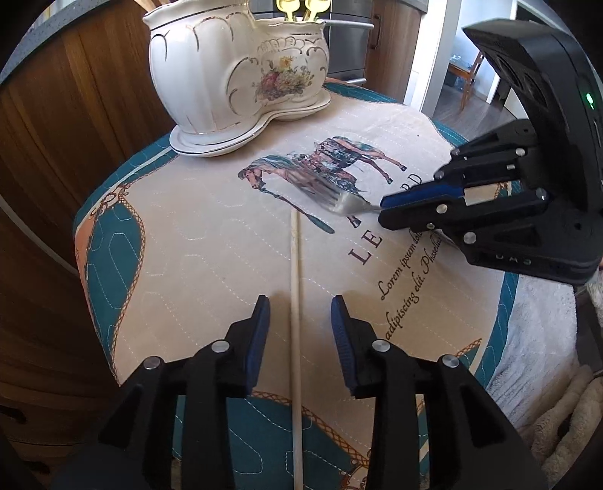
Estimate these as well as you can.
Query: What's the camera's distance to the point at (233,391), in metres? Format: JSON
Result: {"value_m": 0.063}
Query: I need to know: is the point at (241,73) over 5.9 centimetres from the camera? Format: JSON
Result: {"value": true}
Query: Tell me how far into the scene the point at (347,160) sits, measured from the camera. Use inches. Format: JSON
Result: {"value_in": 7.7}
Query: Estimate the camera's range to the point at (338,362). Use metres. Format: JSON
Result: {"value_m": 0.112}
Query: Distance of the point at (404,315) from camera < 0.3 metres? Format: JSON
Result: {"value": true}
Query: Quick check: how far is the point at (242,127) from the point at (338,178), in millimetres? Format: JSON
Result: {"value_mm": 95}
